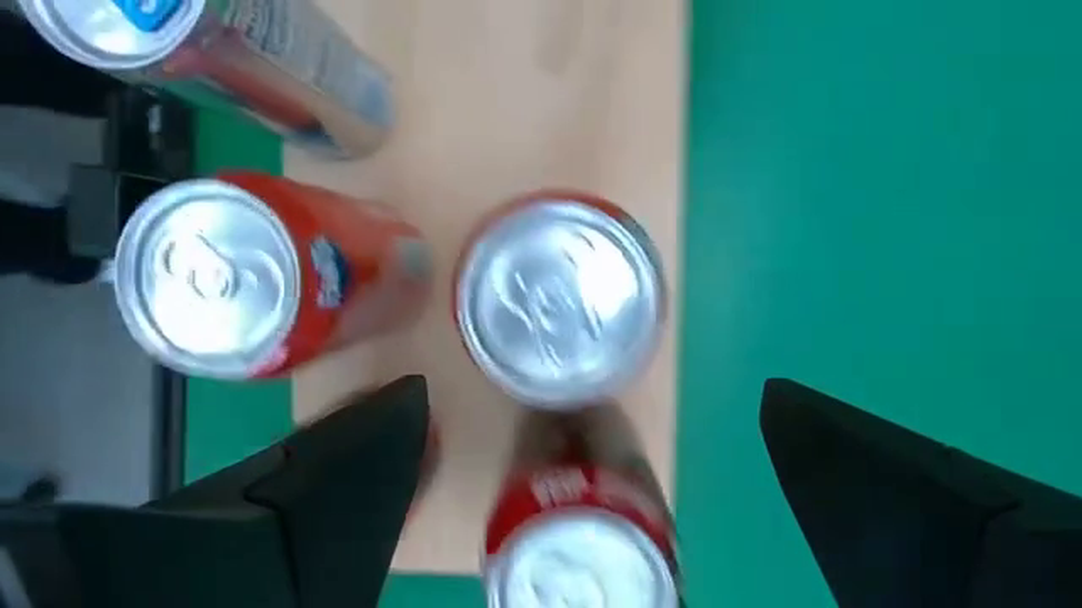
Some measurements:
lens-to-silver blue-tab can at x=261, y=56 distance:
17.9cm.
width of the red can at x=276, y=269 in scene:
5.6cm.
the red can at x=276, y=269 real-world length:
11.8cm.
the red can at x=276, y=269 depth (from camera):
14.4cm.
